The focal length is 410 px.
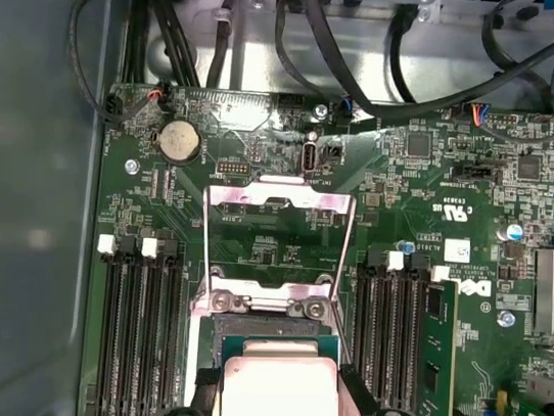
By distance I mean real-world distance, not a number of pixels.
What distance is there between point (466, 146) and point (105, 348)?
0.687ft

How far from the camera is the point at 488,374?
20.5cm

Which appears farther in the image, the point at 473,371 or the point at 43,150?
the point at 473,371

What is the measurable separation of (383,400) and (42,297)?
163 mm

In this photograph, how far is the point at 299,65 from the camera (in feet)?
0.750

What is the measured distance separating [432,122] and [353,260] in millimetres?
83

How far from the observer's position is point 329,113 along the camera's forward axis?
21.3 cm

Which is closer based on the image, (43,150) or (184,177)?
(43,150)

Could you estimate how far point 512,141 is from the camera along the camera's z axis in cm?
20.4

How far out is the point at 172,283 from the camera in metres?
0.198

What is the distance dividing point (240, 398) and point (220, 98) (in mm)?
143

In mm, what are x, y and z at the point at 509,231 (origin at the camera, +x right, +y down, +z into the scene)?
(114, 12, 204)

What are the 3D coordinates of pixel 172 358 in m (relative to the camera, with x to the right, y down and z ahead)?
(-0.052, 0.074, 0.195)

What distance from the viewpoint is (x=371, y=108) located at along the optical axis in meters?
0.195

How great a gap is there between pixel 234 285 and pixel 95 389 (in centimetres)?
8.5

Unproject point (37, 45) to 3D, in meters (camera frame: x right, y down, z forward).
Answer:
(-0.088, -0.060, 0.144)

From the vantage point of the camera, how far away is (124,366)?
19.3 centimetres

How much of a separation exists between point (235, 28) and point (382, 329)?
0.180 metres

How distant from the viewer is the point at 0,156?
0.127m

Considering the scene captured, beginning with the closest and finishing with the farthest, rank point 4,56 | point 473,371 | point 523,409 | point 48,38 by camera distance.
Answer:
point 4,56
point 48,38
point 523,409
point 473,371

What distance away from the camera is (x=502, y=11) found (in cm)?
23.6

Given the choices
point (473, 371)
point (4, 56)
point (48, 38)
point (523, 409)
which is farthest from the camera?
point (473, 371)

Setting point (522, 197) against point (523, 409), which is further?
point (522, 197)
